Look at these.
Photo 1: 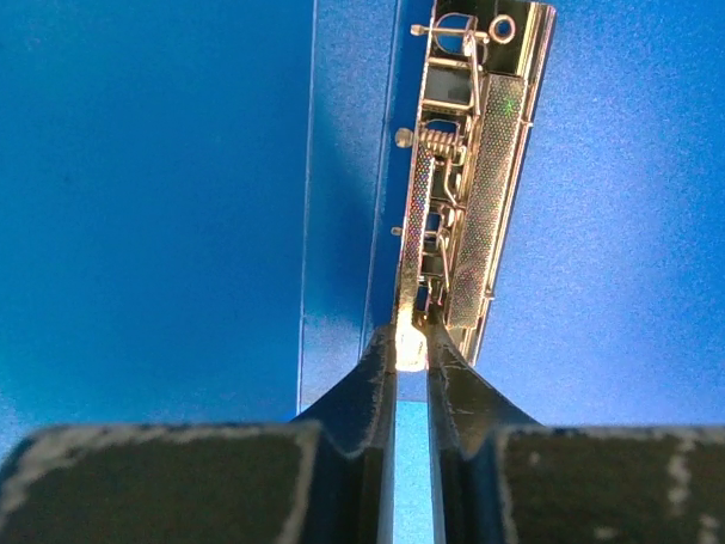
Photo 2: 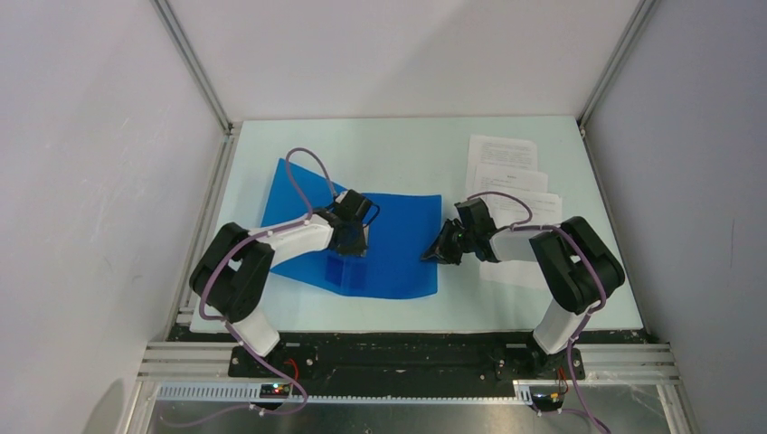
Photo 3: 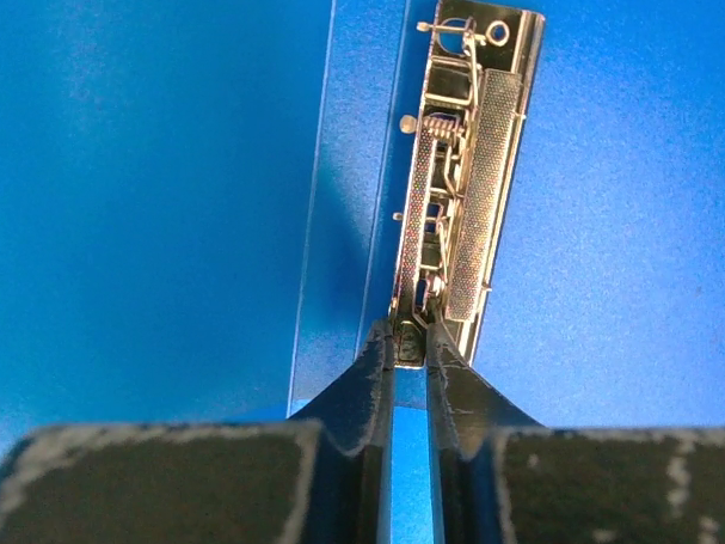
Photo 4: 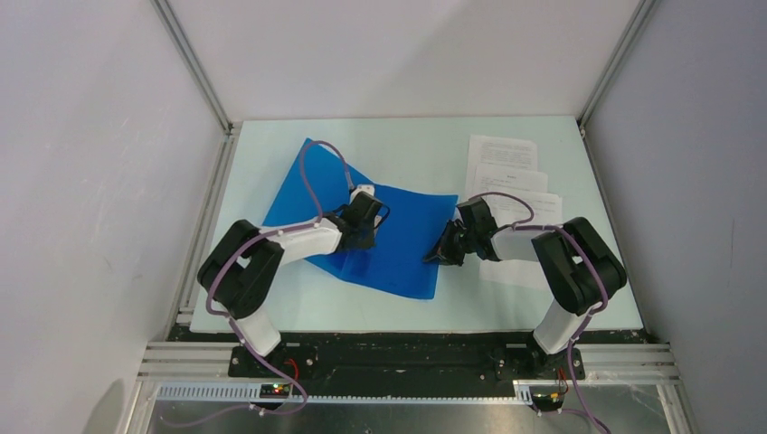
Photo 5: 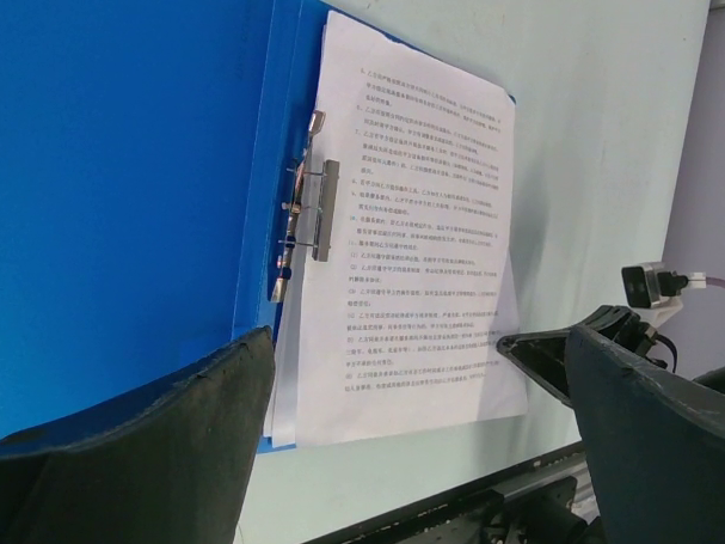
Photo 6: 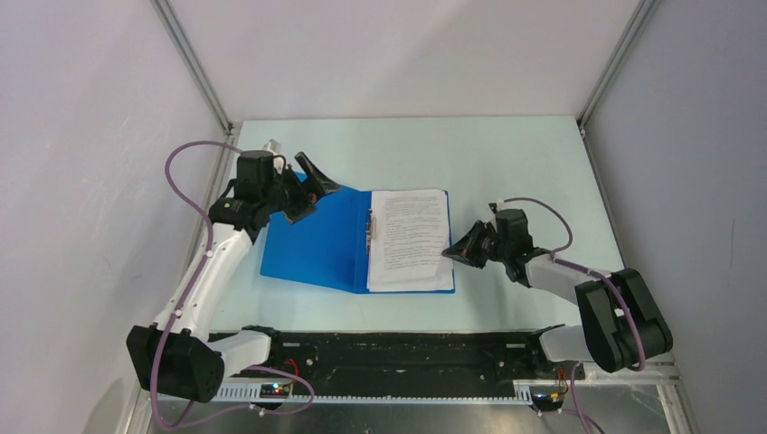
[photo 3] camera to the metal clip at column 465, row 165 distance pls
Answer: 12.8 cm
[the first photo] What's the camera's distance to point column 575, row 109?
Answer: 11.1 cm
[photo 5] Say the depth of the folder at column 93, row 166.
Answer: 28.5 cm
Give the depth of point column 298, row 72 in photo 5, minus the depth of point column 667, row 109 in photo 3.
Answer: 21.7 cm
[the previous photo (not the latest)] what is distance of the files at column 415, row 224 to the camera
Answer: 43.2 cm
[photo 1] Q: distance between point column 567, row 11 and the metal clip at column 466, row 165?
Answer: 3.8 cm
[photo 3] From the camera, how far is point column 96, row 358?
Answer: 15.6 cm
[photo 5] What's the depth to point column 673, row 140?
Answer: 72.1 cm
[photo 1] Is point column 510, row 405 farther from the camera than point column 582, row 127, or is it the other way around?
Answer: Point column 582, row 127
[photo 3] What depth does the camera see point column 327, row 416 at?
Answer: 8.3 cm
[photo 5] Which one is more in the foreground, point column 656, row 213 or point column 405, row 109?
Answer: Point column 405, row 109
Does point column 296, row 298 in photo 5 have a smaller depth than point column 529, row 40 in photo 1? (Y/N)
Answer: N
